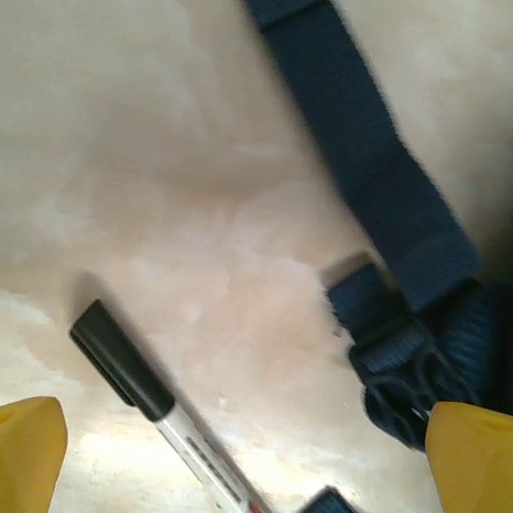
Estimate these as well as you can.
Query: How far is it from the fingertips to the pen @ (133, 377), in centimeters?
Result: I estimate 5.0 cm.
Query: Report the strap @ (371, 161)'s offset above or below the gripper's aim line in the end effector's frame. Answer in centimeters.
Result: The gripper should go 4.2 cm up.
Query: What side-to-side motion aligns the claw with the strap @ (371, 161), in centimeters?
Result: Probably 3.9 cm to the right.
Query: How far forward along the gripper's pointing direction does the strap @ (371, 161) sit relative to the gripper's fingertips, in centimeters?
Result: Roughly 6.5 cm ahead of the tips.
